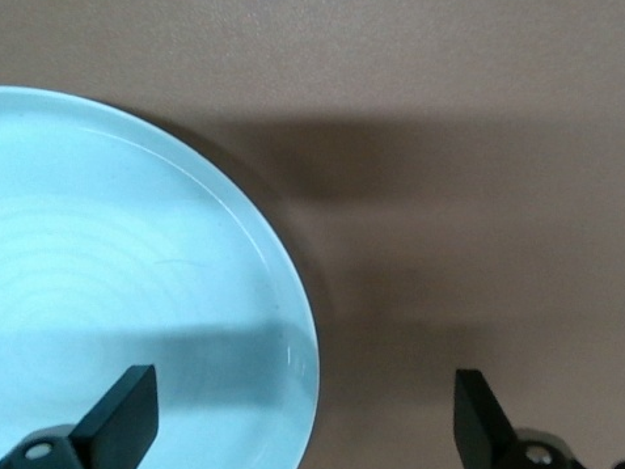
The separation between the fingertips and the plate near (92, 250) measures 0.086 m.
